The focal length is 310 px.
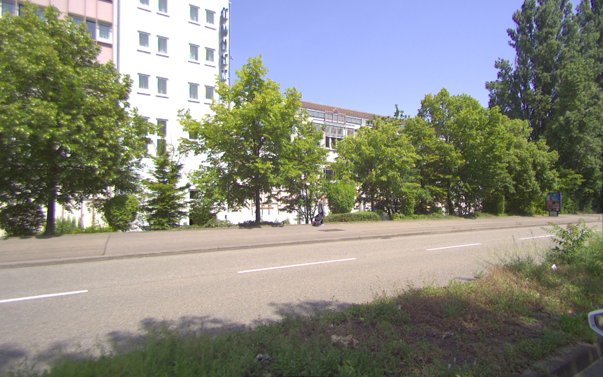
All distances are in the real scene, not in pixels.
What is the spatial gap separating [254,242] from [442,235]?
27.3 feet

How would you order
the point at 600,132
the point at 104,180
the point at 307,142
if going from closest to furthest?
the point at 104,180 < the point at 307,142 < the point at 600,132

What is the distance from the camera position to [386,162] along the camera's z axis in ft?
68.5

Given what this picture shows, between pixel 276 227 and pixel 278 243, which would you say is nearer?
pixel 278 243

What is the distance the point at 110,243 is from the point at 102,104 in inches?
227

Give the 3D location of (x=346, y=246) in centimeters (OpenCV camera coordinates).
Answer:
(141, 176, 1020)

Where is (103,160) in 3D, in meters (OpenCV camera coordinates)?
(-7.86, -1.15, 12.13)

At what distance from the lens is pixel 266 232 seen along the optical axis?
43.5ft

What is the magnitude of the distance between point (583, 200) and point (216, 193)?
45061 mm

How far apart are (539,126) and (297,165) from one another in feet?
144

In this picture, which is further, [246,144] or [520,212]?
[520,212]

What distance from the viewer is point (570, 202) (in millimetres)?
36394

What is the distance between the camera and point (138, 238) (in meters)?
11.1

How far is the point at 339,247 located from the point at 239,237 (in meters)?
4.18

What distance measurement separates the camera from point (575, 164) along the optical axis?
35930 mm

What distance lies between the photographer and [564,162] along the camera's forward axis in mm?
36698

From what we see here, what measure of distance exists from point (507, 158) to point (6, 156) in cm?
3437

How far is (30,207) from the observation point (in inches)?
546

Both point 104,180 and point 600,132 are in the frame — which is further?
point 600,132

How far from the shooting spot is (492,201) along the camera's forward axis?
28.9 metres

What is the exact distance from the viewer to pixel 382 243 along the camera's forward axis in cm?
1074

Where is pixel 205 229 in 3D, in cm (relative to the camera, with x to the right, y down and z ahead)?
(-445, 169, 1403)

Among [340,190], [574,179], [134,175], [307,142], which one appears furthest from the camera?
[574,179]
